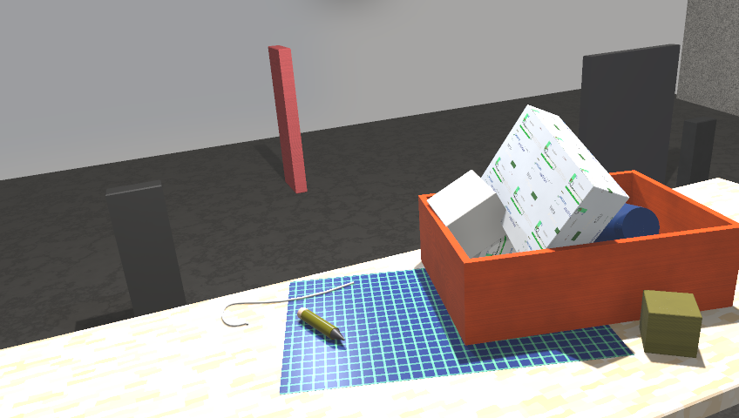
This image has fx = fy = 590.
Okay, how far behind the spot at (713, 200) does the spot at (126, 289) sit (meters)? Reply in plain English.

Approximately 1.520 m.

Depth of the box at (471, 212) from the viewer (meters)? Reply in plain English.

Close to 0.835 m.

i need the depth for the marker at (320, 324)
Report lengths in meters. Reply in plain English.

I'd say 0.814 m.

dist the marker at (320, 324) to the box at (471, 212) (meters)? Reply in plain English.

Close to 0.264 m.

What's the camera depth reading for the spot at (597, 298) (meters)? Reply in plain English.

Around 0.773 m.

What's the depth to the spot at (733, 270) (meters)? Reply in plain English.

It's roughly 0.788 m from the lens.

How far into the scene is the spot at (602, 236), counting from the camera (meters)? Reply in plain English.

Maybe 0.861 m.

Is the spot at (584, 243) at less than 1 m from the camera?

Yes.

